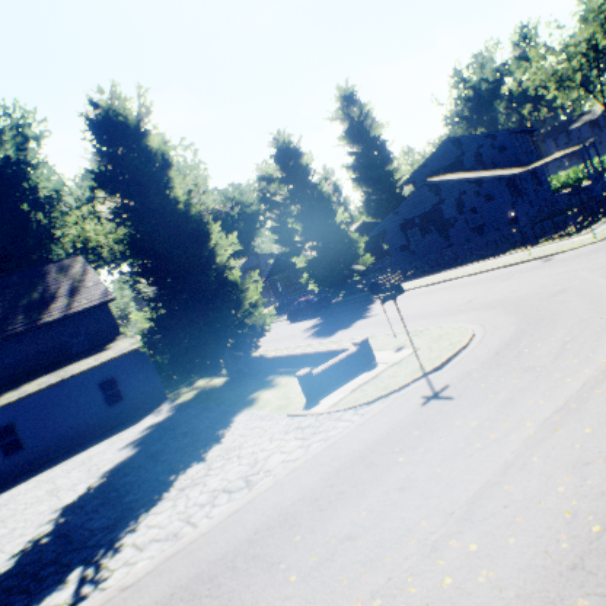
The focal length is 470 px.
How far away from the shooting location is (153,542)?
9562mm

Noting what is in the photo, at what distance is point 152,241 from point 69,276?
13614 millimetres

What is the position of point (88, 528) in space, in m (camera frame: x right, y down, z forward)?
(-5.44, 5.69, 12.14)

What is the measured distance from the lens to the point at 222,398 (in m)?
21.1

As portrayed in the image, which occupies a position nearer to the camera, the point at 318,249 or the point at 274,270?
the point at 318,249

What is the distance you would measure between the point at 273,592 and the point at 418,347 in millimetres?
10125

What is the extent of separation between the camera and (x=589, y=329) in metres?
11.0

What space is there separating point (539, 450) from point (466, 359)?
5631mm

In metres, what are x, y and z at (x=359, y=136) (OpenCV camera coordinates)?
(7.81, -23.10, 63.49)

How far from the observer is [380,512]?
289 inches

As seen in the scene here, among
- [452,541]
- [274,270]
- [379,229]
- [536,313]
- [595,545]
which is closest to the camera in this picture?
[595,545]

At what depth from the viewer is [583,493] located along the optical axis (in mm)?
5899

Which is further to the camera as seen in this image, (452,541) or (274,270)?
(274,270)

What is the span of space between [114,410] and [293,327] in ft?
49.7

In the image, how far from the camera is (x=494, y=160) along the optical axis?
139 ft

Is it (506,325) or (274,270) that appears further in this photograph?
(274,270)

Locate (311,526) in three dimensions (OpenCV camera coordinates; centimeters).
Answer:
(14, 367, 779)

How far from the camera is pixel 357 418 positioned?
11632 millimetres

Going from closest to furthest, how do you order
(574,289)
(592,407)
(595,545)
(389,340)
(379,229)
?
1. (595,545)
2. (592,407)
3. (574,289)
4. (389,340)
5. (379,229)

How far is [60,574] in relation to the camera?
32.8 ft

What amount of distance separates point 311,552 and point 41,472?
62.7 ft

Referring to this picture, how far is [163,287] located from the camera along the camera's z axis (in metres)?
21.9

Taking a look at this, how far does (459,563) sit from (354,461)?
388 cm
